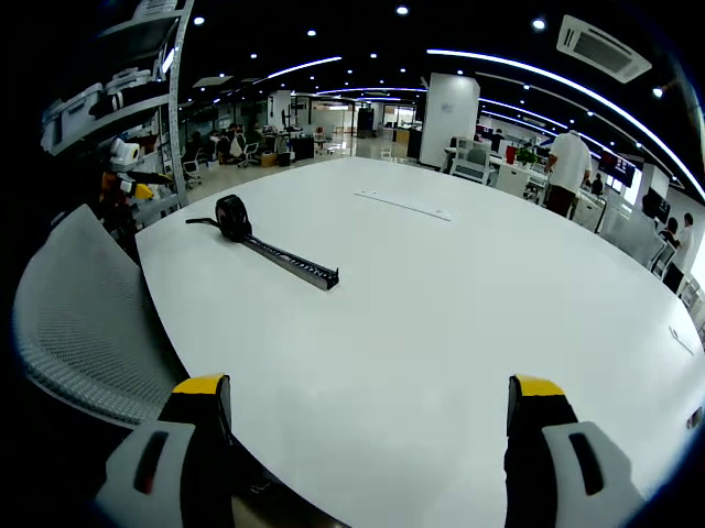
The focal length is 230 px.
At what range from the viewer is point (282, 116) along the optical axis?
201.88 inches

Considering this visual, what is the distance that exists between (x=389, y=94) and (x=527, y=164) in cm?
444.7

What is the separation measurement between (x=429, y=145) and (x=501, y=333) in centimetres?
556.7

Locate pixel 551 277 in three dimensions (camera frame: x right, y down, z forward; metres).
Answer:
(0.417, 0.017, 0.387)

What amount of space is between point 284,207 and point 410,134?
5566 millimetres

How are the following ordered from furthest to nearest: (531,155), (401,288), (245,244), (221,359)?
(531,155), (245,244), (401,288), (221,359)

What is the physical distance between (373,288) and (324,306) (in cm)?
7.8

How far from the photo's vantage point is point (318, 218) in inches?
20.71

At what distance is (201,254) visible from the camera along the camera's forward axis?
387 mm

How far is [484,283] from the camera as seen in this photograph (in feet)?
1.19

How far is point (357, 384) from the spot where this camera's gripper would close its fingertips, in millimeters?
105

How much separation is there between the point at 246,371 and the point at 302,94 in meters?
7.30

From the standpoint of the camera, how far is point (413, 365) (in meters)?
0.23

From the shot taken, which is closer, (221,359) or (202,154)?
(221,359)

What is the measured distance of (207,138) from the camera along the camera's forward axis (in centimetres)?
447.6

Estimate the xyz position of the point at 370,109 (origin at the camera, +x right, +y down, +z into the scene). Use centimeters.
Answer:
(25.6, -419.0, 505.0)

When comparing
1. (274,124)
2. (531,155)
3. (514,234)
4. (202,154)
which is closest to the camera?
(514,234)

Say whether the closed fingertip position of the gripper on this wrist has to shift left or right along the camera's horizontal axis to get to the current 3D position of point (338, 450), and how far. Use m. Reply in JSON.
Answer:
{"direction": "left", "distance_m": 0.023}

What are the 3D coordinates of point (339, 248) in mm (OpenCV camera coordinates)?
(-38, -40, 423)

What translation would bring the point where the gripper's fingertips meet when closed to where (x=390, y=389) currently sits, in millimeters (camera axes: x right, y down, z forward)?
(26, 59, 86)

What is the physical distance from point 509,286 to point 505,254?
0.13m

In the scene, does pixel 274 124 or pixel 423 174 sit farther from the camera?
pixel 274 124

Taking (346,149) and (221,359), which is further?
(346,149)

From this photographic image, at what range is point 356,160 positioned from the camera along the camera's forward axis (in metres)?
1.22

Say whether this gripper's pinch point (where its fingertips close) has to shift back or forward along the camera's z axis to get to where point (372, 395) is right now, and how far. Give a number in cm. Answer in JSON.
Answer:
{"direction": "forward", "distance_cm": 8.1}

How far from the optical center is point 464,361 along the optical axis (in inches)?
9.42

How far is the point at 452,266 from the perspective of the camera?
0.40 meters
